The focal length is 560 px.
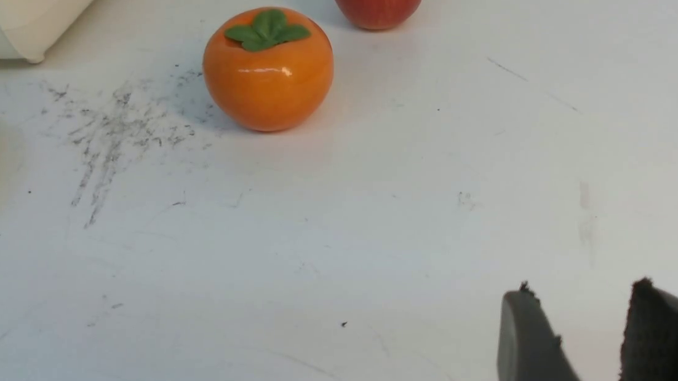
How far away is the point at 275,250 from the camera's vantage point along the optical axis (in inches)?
11.77

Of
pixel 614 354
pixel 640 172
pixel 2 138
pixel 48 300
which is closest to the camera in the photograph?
pixel 614 354

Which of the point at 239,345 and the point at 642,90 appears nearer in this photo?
the point at 239,345

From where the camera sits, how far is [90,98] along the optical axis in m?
0.417

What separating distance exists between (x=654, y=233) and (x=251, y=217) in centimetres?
22.1

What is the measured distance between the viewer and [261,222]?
1.035ft

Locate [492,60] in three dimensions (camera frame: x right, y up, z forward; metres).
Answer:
(0.121, 0.102, 0.436)

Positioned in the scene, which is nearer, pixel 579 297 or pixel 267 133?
pixel 579 297

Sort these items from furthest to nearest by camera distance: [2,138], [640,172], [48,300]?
[2,138] > [640,172] > [48,300]

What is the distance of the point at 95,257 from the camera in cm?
30.2

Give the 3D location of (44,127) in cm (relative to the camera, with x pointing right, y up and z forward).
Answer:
(-20.0, 4.3, 39.2)

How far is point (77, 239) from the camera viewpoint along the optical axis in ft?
1.025

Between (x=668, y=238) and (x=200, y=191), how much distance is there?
0.263 m

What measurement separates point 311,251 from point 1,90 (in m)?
0.292

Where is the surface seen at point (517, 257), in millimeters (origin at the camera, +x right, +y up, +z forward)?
(93, -35, 287)

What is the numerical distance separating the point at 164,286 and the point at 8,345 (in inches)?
2.81

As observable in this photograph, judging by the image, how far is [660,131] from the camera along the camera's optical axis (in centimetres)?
36.0

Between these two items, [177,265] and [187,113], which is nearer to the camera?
[177,265]

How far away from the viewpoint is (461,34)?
0.470 metres

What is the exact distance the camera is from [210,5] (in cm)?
53.0

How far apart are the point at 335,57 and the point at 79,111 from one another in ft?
0.630

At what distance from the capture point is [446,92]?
1.329ft

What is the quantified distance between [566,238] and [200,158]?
22.5 cm
